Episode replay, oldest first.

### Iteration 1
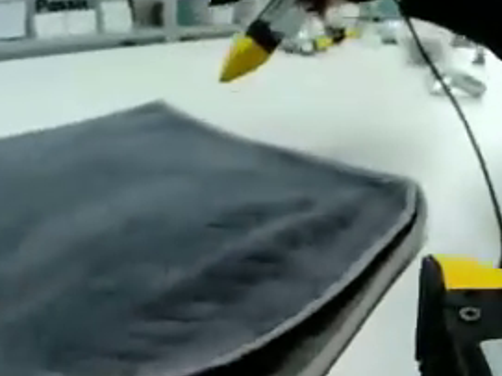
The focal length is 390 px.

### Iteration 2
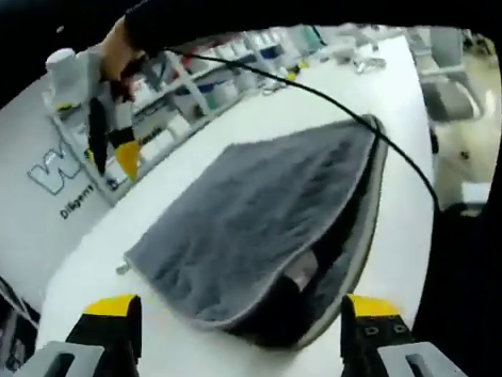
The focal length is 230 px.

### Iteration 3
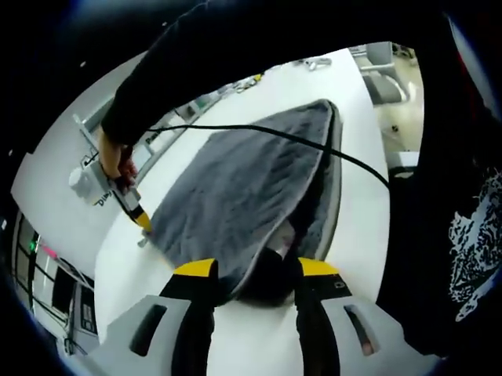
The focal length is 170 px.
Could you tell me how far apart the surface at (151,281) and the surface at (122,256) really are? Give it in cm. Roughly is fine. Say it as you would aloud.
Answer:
twenty-seven centimetres
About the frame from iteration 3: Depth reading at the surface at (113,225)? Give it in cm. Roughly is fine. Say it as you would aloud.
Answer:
seventy-four centimetres
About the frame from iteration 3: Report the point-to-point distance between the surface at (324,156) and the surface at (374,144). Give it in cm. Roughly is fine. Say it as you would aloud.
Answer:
seven centimetres
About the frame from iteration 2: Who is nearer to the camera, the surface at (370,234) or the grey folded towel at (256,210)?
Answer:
the surface at (370,234)
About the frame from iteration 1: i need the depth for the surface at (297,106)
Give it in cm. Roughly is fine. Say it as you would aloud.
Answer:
fifty-seven centimetres
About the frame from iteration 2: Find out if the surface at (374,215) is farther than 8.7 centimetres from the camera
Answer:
yes
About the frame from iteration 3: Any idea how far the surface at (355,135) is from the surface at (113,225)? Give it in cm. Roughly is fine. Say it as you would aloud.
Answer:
one hundred nineteen centimetres
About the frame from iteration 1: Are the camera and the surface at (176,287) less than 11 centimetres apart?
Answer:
no
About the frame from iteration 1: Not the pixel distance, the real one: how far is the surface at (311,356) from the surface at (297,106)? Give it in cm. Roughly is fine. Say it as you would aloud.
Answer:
forty-five centimetres
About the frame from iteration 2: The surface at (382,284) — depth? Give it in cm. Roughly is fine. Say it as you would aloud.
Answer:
twelve centimetres
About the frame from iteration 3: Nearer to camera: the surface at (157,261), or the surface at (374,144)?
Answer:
the surface at (374,144)
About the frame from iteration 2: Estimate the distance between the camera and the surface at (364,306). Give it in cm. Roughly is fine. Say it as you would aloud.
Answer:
nine centimetres
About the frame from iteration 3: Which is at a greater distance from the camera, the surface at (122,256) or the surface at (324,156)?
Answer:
the surface at (122,256)
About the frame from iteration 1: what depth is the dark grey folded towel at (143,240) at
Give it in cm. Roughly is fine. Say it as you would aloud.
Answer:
twenty-three centimetres
